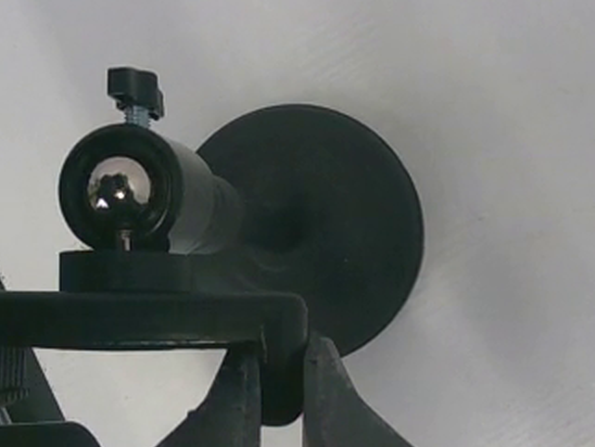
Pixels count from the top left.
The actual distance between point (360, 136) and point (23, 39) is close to 18 centimeters.
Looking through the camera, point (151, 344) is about 13 centimeters away.
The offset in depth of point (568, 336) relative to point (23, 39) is -7 centimeters.
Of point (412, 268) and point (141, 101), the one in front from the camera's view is point (141, 101).
